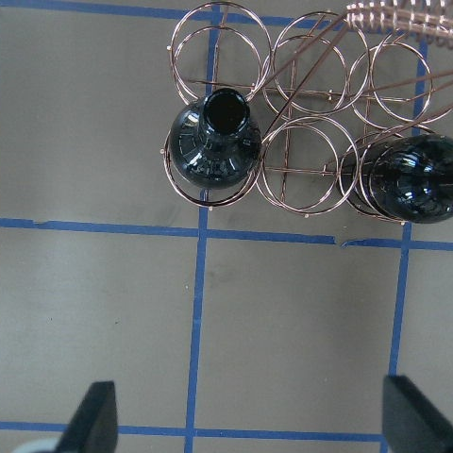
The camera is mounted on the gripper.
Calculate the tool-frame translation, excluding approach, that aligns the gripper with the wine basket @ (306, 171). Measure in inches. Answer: 3.6 in to the right, 3.5 in up
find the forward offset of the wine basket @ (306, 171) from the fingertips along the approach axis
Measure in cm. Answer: 34.1 cm
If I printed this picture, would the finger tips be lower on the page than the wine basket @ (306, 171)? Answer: yes
